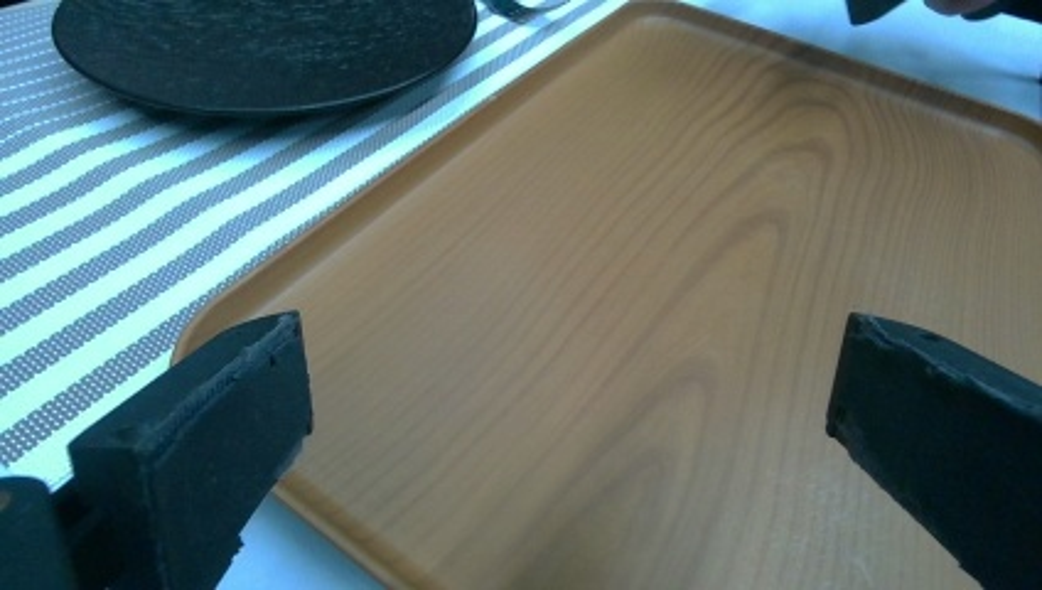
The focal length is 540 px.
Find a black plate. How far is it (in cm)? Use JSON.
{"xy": [239, 57], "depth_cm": 27.9}
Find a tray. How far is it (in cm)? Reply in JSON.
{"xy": [576, 296], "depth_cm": 20.0}
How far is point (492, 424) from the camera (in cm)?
16.5
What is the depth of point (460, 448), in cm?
15.9
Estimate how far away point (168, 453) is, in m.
0.055
